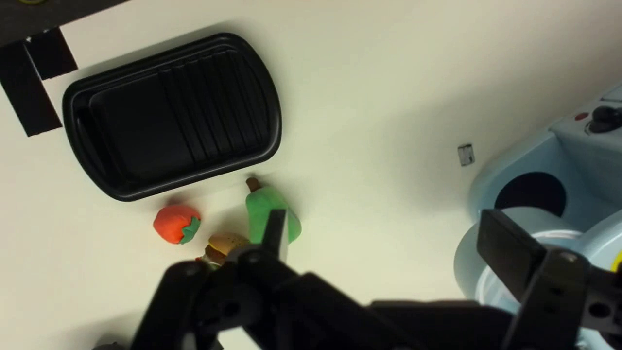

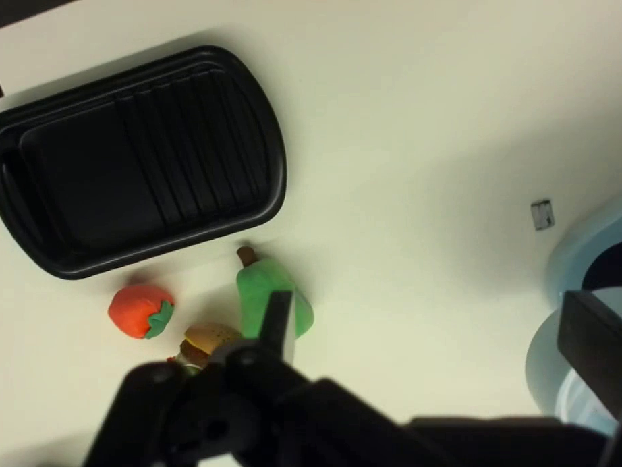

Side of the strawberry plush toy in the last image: left.
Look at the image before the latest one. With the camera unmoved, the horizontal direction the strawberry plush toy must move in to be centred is right.
